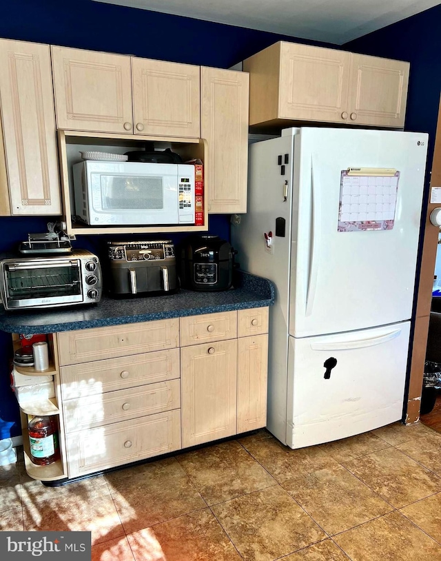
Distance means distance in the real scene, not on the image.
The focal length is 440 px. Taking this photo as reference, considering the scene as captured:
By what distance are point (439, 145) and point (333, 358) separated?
1342mm

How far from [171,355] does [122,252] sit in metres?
0.61

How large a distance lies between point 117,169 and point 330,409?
5.73 feet

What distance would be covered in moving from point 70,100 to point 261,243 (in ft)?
4.08

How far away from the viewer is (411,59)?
2.57 metres

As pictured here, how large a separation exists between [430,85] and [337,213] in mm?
957

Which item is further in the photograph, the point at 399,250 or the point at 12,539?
the point at 399,250

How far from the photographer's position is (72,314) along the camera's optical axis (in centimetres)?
213

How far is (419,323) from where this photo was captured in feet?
8.86

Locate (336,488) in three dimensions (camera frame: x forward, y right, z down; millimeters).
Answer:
(2193, 581, 1039)

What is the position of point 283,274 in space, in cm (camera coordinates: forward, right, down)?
(237, 34, -3)

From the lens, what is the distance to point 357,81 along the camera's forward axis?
7.98 ft

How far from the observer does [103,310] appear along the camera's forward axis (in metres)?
2.19

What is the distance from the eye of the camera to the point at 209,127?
2.41 meters

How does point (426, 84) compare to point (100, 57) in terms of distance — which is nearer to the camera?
point (100, 57)

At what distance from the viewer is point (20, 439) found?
254 centimetres

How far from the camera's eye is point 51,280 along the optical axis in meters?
2.12

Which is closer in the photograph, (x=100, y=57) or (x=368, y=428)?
(x=100, y=57)

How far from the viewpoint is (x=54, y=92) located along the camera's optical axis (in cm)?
205

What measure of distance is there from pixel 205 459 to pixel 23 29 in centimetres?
245

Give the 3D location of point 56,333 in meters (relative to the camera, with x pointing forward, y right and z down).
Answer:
(1.99, -0.75, 0.24)
